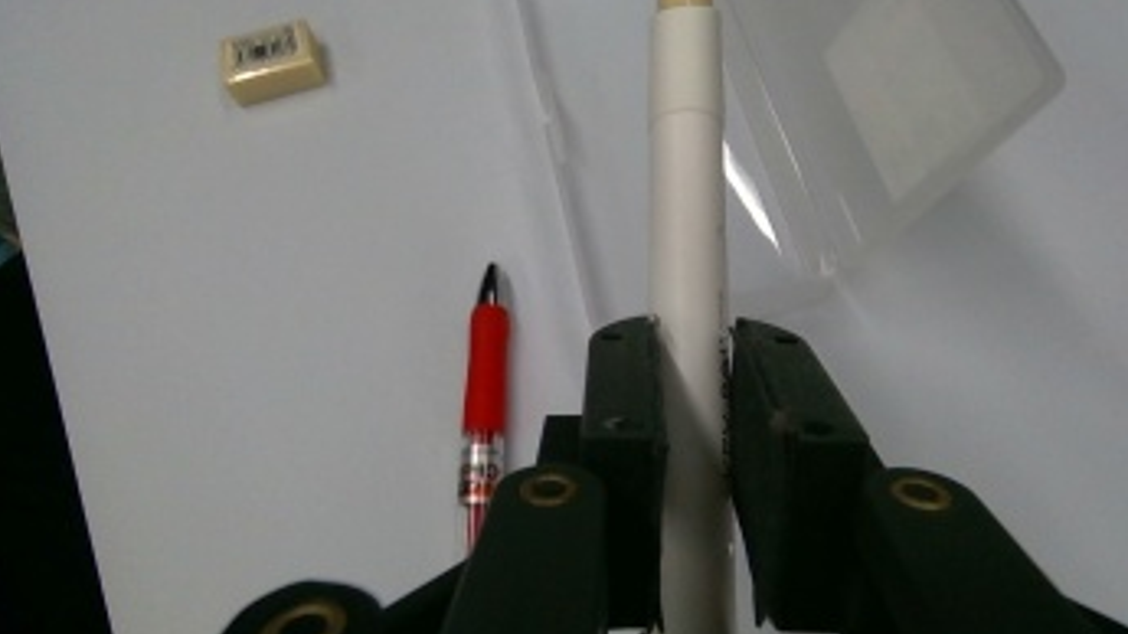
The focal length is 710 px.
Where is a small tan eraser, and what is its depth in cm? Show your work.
Position in the image: (273, 57)
Endpoints: (222, 76), (317, 50)
Size in pixels = √((317 − 222)² + (76 − 50)²) = 98 px
Real size ≈ 3.4 cm
Depth = focal length × real size / size in pixels = 710 × 3.4 / 98 = 24.6 cm
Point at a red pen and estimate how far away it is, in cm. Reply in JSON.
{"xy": [485, 397], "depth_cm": 19.9}
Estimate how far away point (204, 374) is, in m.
0.216
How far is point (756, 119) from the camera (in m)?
0.247
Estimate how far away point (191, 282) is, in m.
0.230
